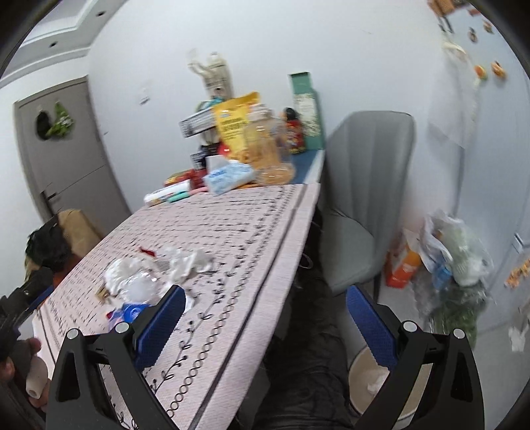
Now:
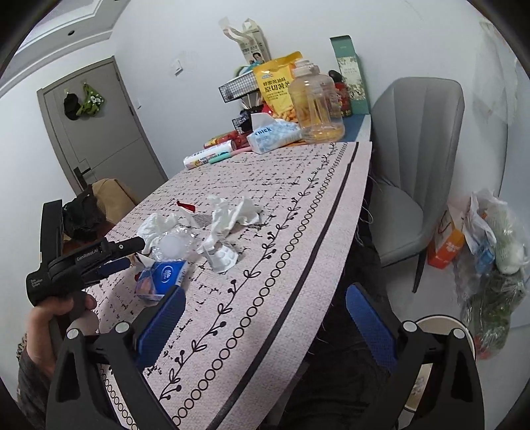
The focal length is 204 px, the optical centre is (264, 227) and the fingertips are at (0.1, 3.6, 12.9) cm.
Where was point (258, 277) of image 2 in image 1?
[211, 319]
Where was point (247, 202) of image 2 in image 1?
[200, 252]
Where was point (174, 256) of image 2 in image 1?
[140, 300]
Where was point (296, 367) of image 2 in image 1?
[245, 390]
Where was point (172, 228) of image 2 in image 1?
[137, 272]
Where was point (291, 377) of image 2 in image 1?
[243, 397]
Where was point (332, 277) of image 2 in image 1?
[271, 318]
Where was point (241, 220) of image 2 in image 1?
[196, 268]
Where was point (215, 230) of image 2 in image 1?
[173, 277]
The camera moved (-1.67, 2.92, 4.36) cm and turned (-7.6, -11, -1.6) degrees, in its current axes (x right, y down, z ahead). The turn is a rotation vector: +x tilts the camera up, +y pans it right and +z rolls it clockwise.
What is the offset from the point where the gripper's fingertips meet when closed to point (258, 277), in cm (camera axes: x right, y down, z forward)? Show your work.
In image 1: (211, 319)
Lens distortion: too large to triangulate
Depth by eye: about 20.8 cm
Right of the camera = (x - centre x) * depth / focal length = (258 - 264) * 20.8 / 204 = -0.6 cm
Down from the camera = (y - centre y) * depth / focal length = (277 - 227) * 20.8 / 204 = 5.1 cm
Offset = (right, down, depth) - fingertips = (-0.6, 5.1, 20.8) - (0.1, 3.6, 12.9) = (-0.7, 1.5, 7.9) cm
Would the fingertips close on that exact spot? no
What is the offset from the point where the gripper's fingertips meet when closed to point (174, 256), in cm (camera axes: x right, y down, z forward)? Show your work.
In image 1: (140, 300)
Lens distortion: too large to triangulate
Depth by eye: about 23.5 cm
Right of the camera: about -11.3 cm
Down from the camera: about 3.7 cm
Offset = (right, down, depth) - fingertips = (-11.3, 3.7, 23.5) - (0.1, 3.6, 12.9) = (-11.4, 0.1, 10.6) cm
Would the fingertips close on that exact spot? no
